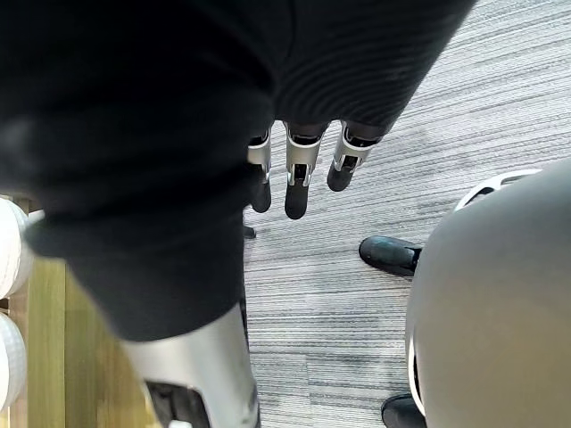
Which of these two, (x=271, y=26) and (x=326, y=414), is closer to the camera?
(x=271, y=26)

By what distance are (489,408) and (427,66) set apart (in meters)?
0.14

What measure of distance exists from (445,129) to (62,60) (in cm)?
63.4

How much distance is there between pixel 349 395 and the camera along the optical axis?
0.54 metres

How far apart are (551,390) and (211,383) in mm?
122

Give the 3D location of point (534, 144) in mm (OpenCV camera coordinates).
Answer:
(460, -143, 473)

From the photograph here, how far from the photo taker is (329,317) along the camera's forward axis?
22.56 inches

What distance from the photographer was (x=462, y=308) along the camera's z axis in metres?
0.13

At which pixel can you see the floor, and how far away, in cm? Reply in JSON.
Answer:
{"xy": [356, 303], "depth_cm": 55.5}

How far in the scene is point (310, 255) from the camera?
0.60 m

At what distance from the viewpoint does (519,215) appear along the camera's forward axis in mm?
118

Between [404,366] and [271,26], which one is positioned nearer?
[271,26]

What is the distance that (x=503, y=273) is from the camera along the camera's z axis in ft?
0.38

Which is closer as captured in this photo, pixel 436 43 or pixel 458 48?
pixel 436 43

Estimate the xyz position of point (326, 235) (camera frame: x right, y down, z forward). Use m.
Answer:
(0.108, 0.026, 0.591)

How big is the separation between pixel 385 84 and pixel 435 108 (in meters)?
0.59

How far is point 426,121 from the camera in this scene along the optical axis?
0.54 metres

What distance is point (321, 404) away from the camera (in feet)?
1.84
